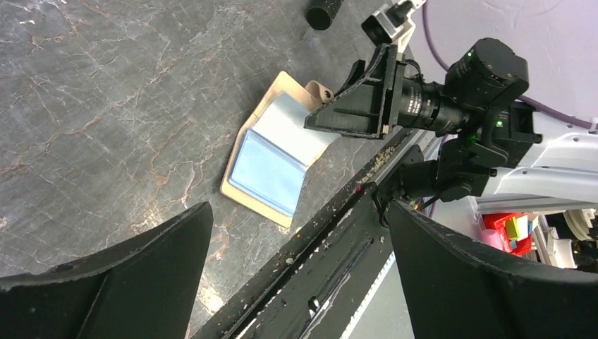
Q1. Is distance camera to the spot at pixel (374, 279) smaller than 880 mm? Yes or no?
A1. yes

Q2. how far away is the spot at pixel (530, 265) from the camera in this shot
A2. 75 mm

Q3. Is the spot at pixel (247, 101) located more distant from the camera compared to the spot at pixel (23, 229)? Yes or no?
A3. yes

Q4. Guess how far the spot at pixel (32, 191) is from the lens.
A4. 217 mm

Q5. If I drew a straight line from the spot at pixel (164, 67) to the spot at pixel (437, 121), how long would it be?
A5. 299 mm

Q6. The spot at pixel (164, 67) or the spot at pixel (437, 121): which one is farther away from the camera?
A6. the spot at pixel (437, 121)

